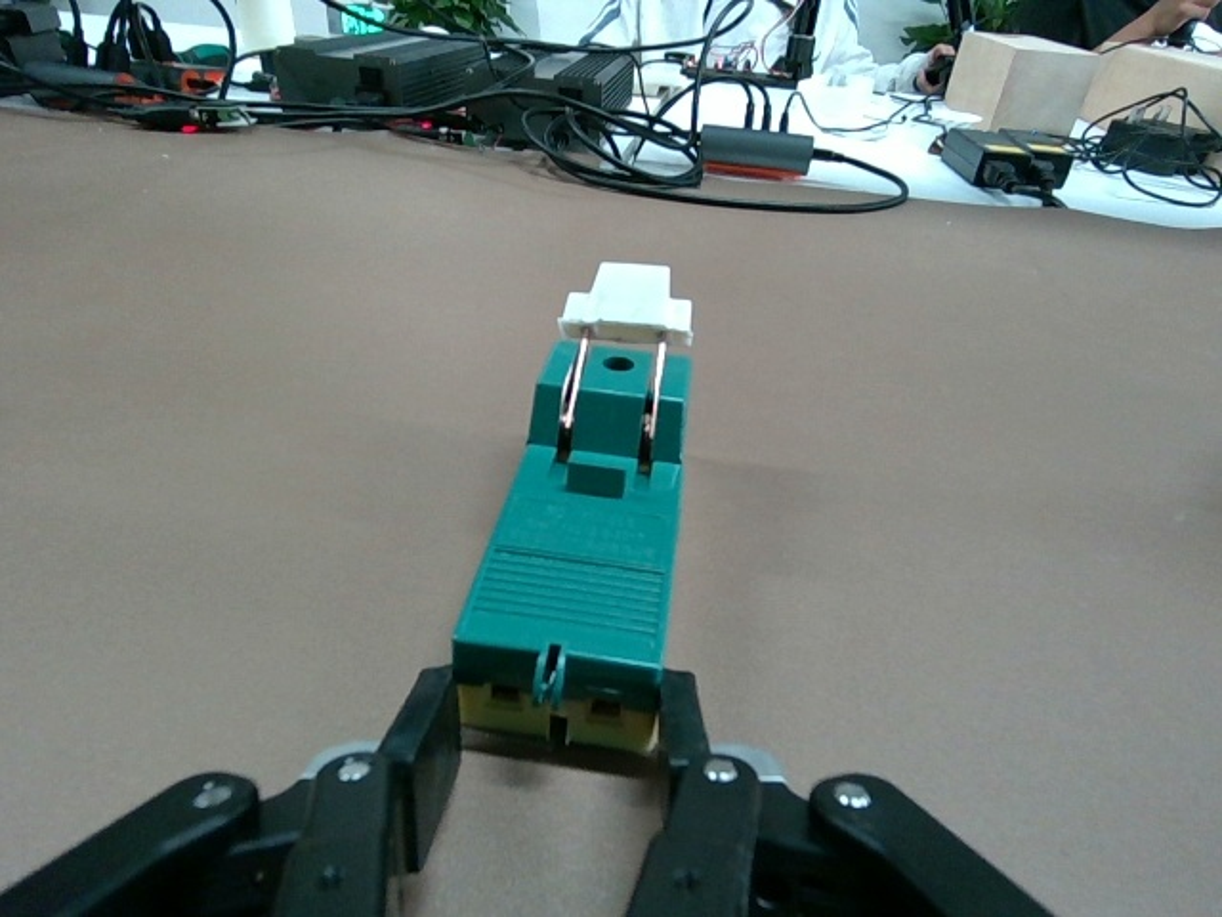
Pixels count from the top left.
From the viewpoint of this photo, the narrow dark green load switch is 15.1 cm away.
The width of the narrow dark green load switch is 4.1 cm.
